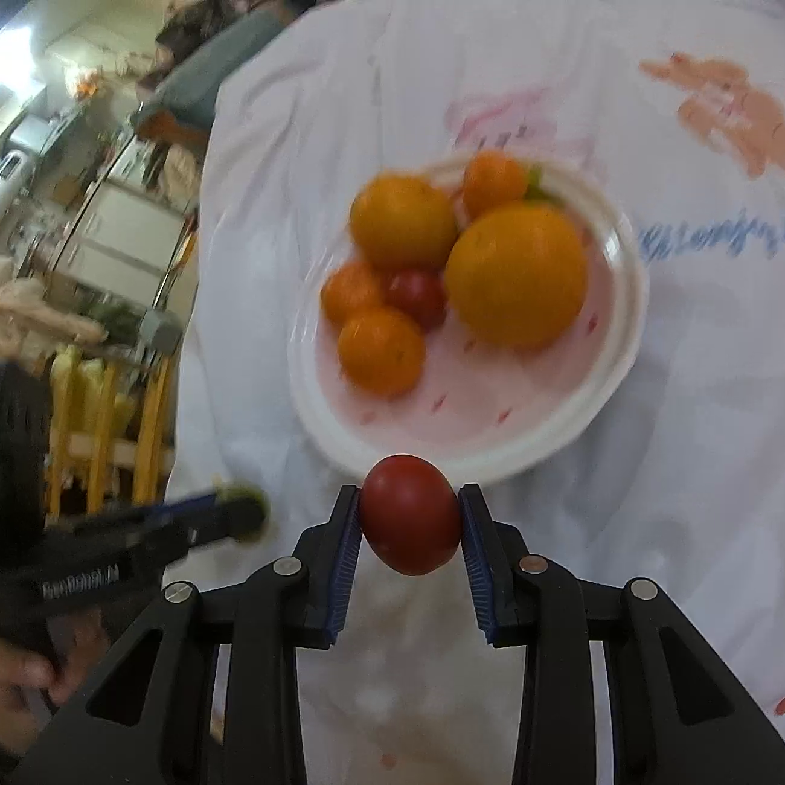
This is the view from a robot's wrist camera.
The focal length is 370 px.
Prompt: Is the red tomato at (406, 505) small enough across to fit a 6.6 cm opening?
Response: yes

